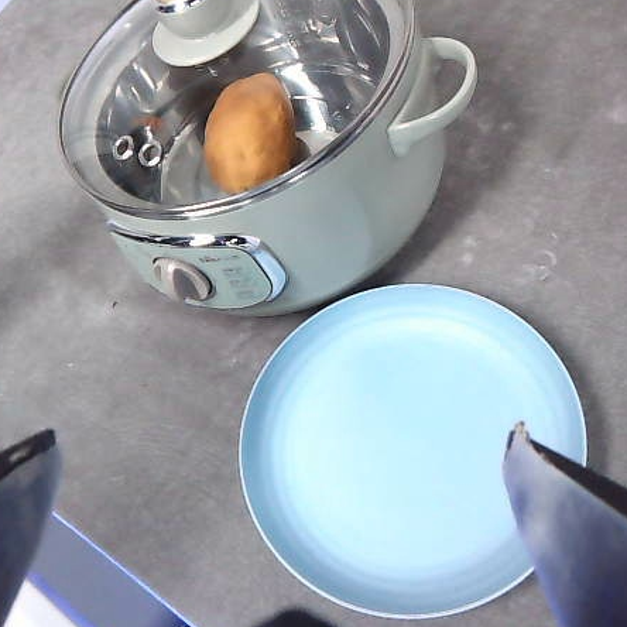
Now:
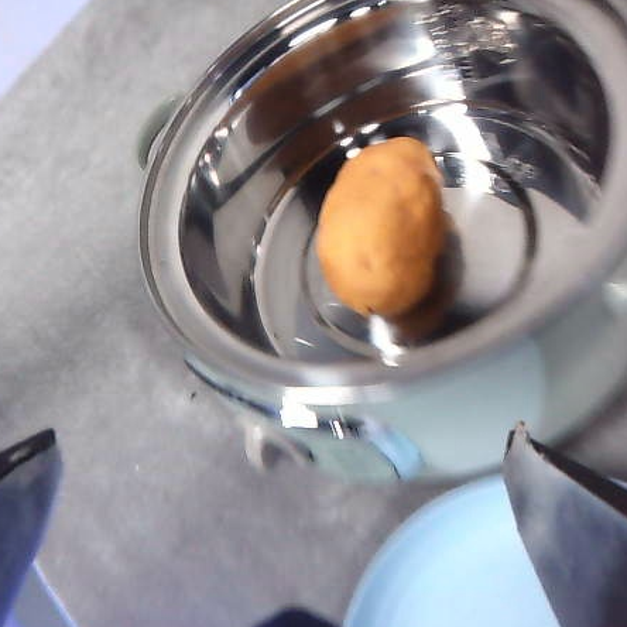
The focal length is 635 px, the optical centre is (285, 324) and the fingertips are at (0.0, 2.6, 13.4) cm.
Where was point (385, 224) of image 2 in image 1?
[252, 125]
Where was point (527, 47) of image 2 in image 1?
[336, 10]
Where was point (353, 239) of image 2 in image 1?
[230, 137]
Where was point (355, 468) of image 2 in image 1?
[243, 290]
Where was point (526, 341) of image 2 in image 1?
[336, 151]
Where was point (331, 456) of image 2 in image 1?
[224, 280]
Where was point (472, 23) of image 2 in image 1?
out of view
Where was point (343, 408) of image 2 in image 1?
[232, 228]
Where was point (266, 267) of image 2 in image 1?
[168, 178]
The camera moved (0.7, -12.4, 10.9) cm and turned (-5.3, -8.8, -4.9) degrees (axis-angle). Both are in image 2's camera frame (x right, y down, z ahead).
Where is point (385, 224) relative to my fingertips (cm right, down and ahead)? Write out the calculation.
Same point in image 1: (252, 125)
Lens distortion: small
With the camera's turn undone = (252, 125) rotated by (5.3, 8.8, 4.9) degrees = (371, 59)
Disparity in y = 59 - 224 = -165 px
Pixels from centre = 59 - 324 = -265 px
Depth = (focal length * move down - pixels from centre * move ahead) / disparity = (635 * (-12.4) - (-265) * 10.9) / (-165) = (-7874 - (-2888.5)) / (-165) = -4985.5 / (-165) = 30.2 cm
Right of the camera = (x - centre x) * depth / focal length = (385 - 285) * 30.2 / 635 = 4.8 cm
Down from the camera = (y - centre y) * depth / focal length = (224 - 324) * 30.2 / 635 = -4.8 cm
Offset = (right, down, depth) - fingertips = (4.8, -4.8, 30.2) - (0.0, 2.6, 13.4) = (4.8, -7.4, 16.8) cm
If I closed now, would that point be between the fingertips? no
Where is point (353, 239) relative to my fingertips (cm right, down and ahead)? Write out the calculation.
Same point in image 1: (230, 137)
Lens distortion: small
With the camera's turn undone = (230, 137) rotated by (5.3, 8.8, 4.9) degrees = (347, 71)
Disparity in y = 71 - 239 = -168 px
Pixels from centre = 71 - 324 = -253 px
Depth = (focal length * move down - pixels from centre * move ahead) / disparity = (635 * (-12.4) - (-253) * 10.9) / (-168) = (-7874 - (-2757.7)) / (-168) = -5116.3 / (-168) = 30.5 cm
Right of the camera = (x - centre x) * depth / focal length = (353 - 285) * 30.5 / 635 = 3.3 cm
Down from the camera = (y - centre y) * depth / focal length = (239 - 324) * 30.5 / 635 = -4.1 cm
Offset = (right, down, depth) - fingertips = (3.3, -4.1, 30.5) - (0.0, 2.6, 13.4) = (3.3, -6.7, 17.1) cm
If I closed now, would that point be between the fingertips? no
